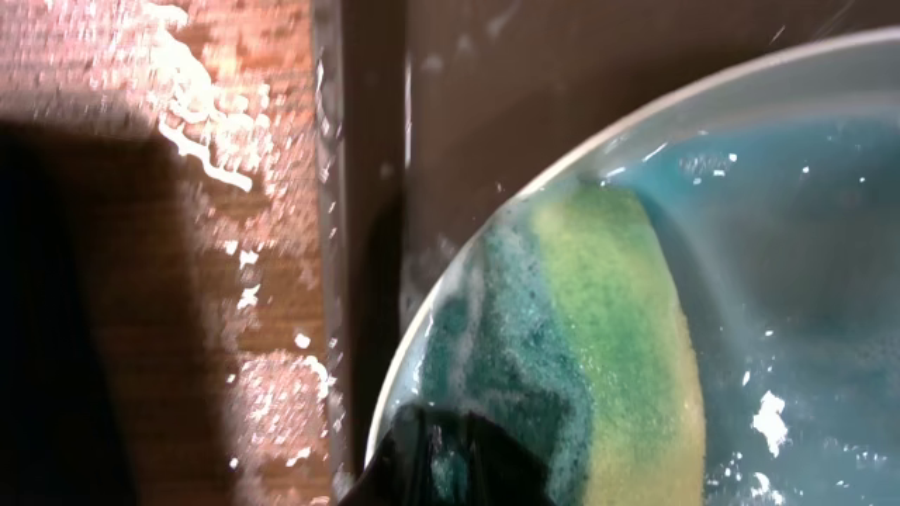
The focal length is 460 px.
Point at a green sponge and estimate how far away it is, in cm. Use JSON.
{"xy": [560, 353], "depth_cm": 8.1}
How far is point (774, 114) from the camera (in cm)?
8.4
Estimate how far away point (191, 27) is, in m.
0.093
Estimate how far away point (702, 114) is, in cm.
8.5
